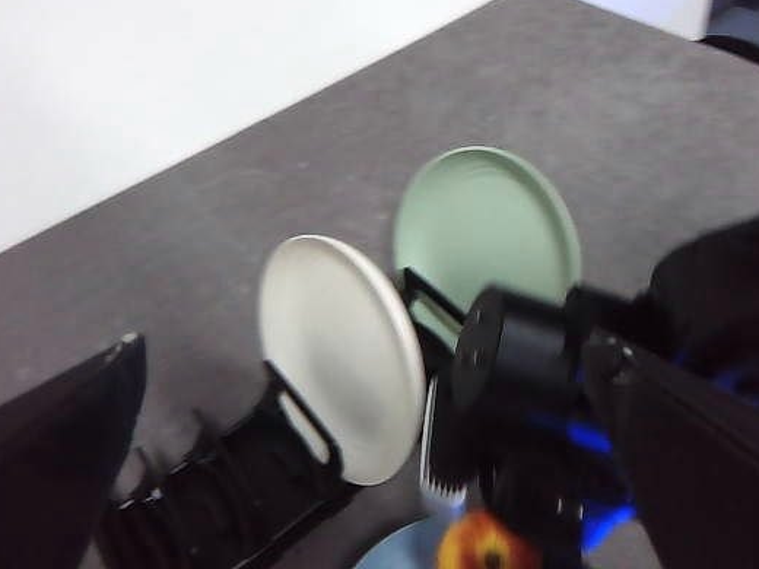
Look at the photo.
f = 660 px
How long is a straight line from the fingertips to the cream-white plate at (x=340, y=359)?
a: 26.7 cm
b: 43.4 cm
Answer: b
How long is a straight line from the fingertips to the apple?
a: 52.8 cm
b: 26.3 cm
Answer: b
